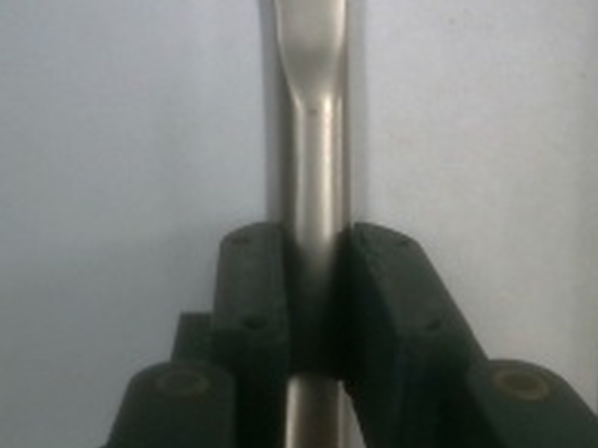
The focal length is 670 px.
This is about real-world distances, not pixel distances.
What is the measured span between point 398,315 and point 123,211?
0.178ft

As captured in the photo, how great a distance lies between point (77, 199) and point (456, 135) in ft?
0.206

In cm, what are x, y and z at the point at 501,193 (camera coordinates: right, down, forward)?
(3.3, -0.5, 11.1)

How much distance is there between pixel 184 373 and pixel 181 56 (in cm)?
5.9

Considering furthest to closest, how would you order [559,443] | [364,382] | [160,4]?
[160,4] → [364,382] → [559,443]

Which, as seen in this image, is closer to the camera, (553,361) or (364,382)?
(364,382)

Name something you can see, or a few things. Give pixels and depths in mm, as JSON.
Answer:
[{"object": "steel knife", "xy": [312, 96], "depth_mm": 106}]

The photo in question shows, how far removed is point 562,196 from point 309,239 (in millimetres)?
45

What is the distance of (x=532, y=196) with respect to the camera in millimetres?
111

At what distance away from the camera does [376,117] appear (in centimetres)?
10.9

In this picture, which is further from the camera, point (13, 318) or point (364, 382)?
point (13, 318)

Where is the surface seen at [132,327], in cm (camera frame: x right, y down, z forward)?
(-2.8, 1.7, 10.9)

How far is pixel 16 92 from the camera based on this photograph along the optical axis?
10.6 cm

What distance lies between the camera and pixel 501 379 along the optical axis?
6.4cm

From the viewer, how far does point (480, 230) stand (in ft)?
0.364

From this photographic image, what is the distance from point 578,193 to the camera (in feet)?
0.365

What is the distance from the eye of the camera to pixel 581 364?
11.3 centimetres

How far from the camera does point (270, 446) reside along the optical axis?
2.75 inches
